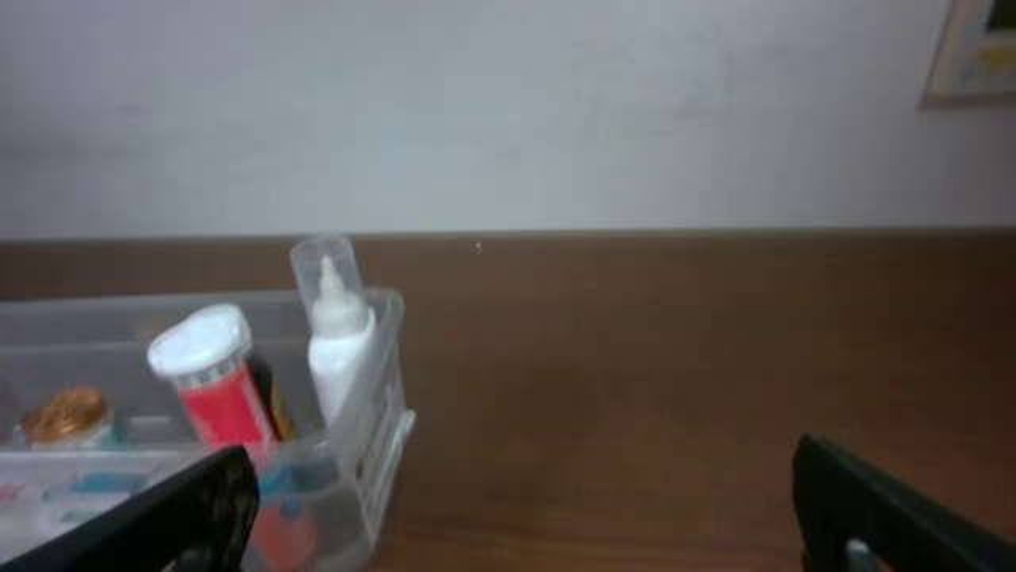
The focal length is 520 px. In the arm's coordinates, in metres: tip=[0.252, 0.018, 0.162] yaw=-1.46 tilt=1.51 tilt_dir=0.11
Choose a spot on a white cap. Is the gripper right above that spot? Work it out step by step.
White cap: pixel (202, 340)
Spot straight below the gripper: below the image
Error right in the image ≈ -0.160 m
Error up in the image ≈ 0.151 m
Image right, in the arm's axes = (cos(yaw), sin(yaw)) = (cos(-1.46), sin(-1.46)) = (0.111, -0.994)
Image up, in the arm's axes = (-sin(yaw), cos(yaw)) = (0.994, 0.111)
Move = error right · image right + error up · image up = -0.160 · (0.111, -0.994) + 0.151 · (0.994, 0.111) = (0.132, 0.176) m
New position = tip + move = (0.252, 0.018) + (0.132, 0.176) = (0.384, 0.194) m
Distance to move = √(0.132² + 0.176²) = 0.220 m
Lined up (within 0.02 m)? 0.220 ≥ 0.02, so no
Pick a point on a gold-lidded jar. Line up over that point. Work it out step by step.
Gold-lidded jar: pixel (69, 421)
Spot straight below the gripper: below the image
Error right in the image ≈ -0.270 m
Error up in the image ≈ 0.162 m
Image right, in the arm's axes = (cos(yaw), sin(yaw)) = (cos(-1.46), sin(-1.46)) = (0.111, -0.994)
Image up, in the arm's axes = (-sin(yaw), cos(yaw)) = (0.994, 0.111)
Move = error right · image right + error up · image up = -0.270 · (0.111, -0.994) + 0.162 · (0.994, 0.111) = (0.131, 0.286) m
New position = tip + move = (0.252, 0.018) + (0.131, 0.286) = (0.383, 0.304) m
Distance to move = √(0.131² + 0.286²) = 0.315 m
Lined up before the move (within 0.02 m)? 0.315 ≥ 0.02, so no
